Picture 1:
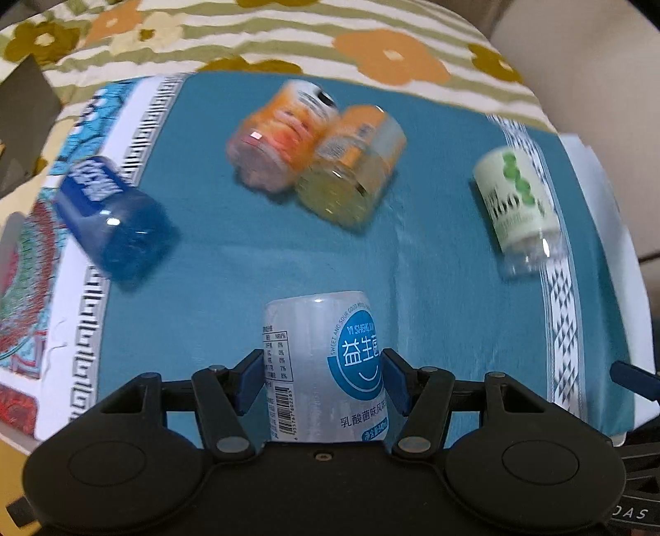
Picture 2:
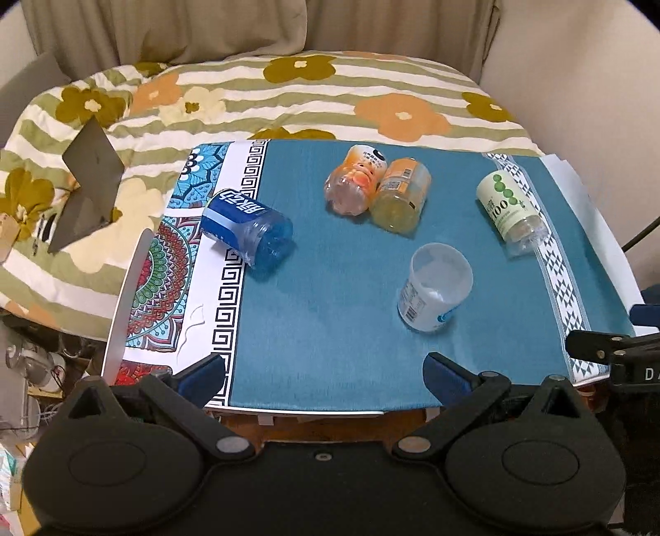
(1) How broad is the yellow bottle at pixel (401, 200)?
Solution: 0.06 metres.
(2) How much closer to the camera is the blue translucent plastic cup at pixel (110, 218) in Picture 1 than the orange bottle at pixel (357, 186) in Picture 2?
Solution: 0.18 metres.
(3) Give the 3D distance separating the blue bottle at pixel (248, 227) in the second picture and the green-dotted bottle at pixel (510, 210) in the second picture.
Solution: 0.32 metres.
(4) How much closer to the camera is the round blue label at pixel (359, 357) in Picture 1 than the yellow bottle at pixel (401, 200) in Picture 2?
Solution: 0.19 metres.
